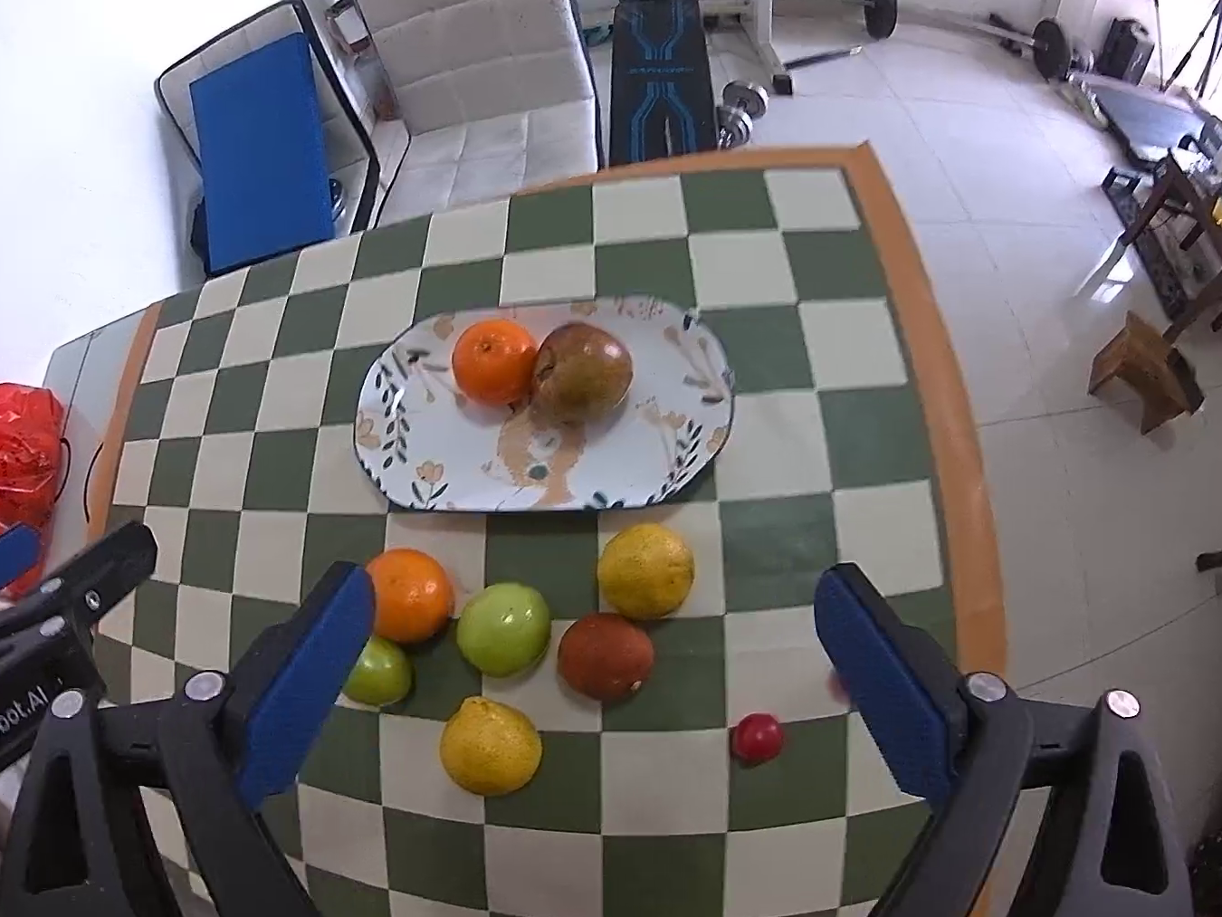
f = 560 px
distance camera the orange
I need it in m. A rough figure will do. Answer in JSON. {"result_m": 0.37}
distance camera the brown pear
I need it in m. A rough figure will do. Answer in JSON. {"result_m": 0.34}
distance camera the checkered counter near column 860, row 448
I need it in m. A rough figure will do. Answer in JSON. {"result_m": 0.36}
need width of the brown pear
I need it in m. A rough figure will do. Answer in JSON. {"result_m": 0.06}
Before I do anything, I need to know how wide the orange is. I need it in m. A rough figure will do. Answer in JSON. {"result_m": 0.06}
